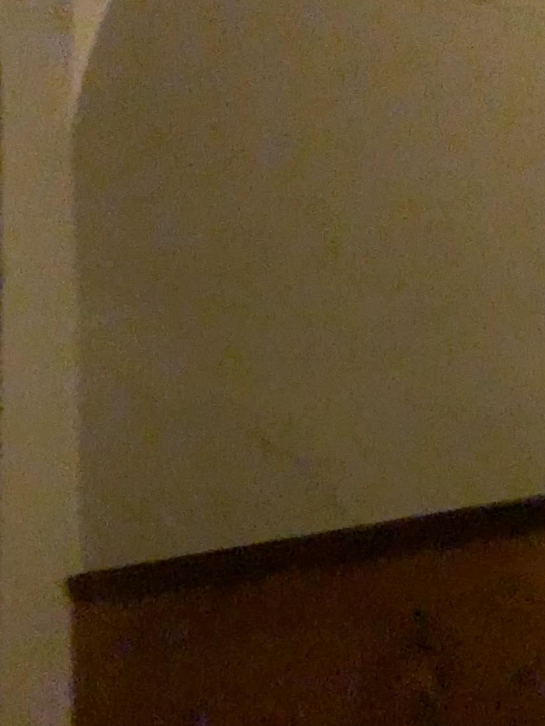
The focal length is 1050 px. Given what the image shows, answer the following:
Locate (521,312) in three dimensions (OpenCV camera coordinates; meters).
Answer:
(0.55, -0.11, 2.29)

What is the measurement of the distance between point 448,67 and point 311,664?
146 cm

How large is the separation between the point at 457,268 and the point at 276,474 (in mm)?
622

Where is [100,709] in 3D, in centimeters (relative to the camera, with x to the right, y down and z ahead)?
(-37, 74, 224)

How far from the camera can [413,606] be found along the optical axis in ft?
6.91

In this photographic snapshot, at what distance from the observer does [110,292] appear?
8.70ft

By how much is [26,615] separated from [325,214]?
1144 mm

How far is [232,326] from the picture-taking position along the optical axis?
2.51 metres

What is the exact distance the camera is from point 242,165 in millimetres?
2663

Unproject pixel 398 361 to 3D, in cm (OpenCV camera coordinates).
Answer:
(28, 0, 234)

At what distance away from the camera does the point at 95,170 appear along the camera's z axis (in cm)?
280

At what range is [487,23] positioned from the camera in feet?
8.47

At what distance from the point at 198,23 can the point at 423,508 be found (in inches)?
58.3

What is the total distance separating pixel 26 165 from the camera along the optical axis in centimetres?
259

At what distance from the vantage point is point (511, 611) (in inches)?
80.2

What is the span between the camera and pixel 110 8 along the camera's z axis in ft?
9.72
